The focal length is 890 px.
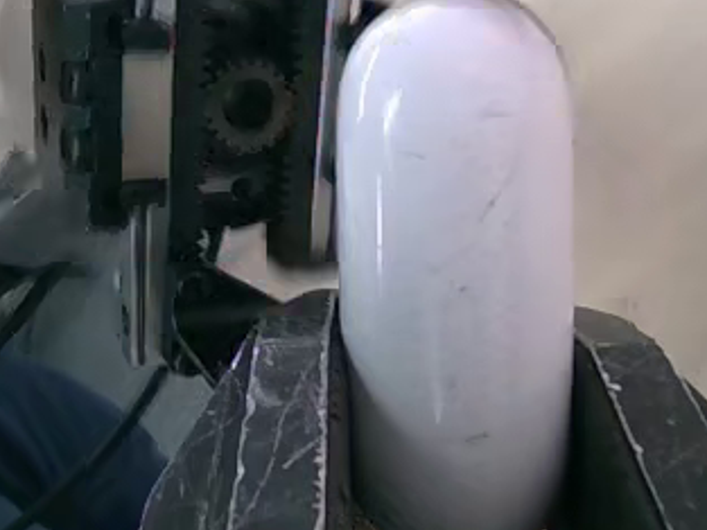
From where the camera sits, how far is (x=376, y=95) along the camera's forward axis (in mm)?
73

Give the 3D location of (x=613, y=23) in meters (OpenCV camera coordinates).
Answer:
(0.070, -0.065, 0.234)

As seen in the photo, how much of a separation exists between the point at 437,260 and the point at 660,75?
0.17m

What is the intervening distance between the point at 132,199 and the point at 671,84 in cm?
13.8

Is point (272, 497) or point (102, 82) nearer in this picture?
point (272, 497)

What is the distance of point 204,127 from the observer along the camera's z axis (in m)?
0.14

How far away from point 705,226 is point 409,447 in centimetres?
13.9

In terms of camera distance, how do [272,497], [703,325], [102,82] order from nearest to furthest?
[272,497] < [102,82] < [703,325]

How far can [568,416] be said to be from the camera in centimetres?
7.7

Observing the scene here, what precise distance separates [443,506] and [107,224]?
0.282 ft

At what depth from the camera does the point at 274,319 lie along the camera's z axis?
0.08 m

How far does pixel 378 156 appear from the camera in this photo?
0.07 metres

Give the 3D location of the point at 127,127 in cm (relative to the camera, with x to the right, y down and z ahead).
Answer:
(-3.4, -2.1, 13.4)

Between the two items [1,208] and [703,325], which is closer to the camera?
[703,325]

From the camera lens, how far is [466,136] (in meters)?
0.07

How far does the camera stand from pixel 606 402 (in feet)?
0.23

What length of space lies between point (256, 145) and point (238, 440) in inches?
3.45

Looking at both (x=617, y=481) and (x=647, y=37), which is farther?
(x=647, y=37)

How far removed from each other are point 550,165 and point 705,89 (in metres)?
0.15

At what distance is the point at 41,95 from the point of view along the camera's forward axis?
0.14 m

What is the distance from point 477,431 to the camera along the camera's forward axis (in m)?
0.07

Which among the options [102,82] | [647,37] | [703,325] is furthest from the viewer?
[647,37]

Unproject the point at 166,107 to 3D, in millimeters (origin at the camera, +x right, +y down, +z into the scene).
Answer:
(-29, -24, 135)
